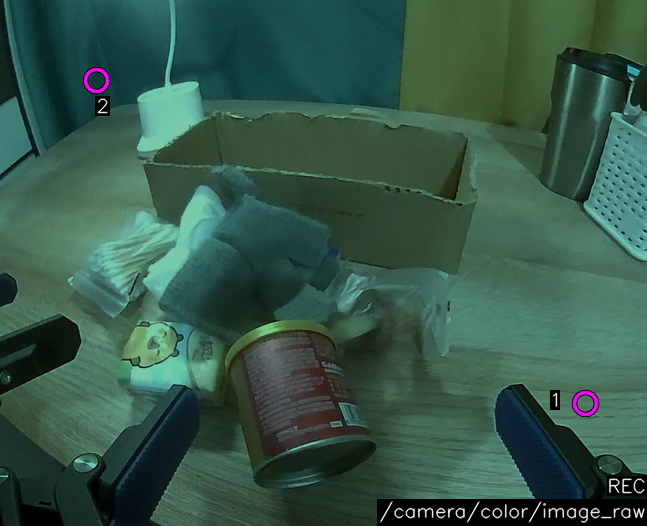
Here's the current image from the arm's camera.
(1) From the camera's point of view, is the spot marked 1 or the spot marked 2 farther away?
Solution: The spot marked 2 is deeper.
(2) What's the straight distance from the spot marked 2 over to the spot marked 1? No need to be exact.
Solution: Roughly 0.91 meters in a straight line.
